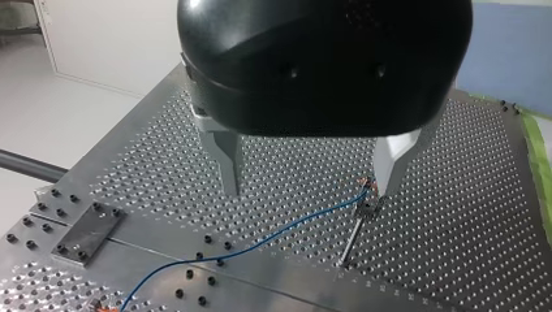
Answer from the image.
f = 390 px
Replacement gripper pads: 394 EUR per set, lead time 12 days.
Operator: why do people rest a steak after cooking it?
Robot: Resting lets the juices settle so less runs out when you cut it.
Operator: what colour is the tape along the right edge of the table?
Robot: The tape is green.
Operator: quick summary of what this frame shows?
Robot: A two-fingered gripper is over a metal surface covered in small holes, with a thin cable lying across it and some loose black screws.
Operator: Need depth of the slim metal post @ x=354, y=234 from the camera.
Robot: 52.3 centimeters
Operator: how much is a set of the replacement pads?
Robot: A set costs 394 EUR.
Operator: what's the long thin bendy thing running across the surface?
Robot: a blue cable or wire
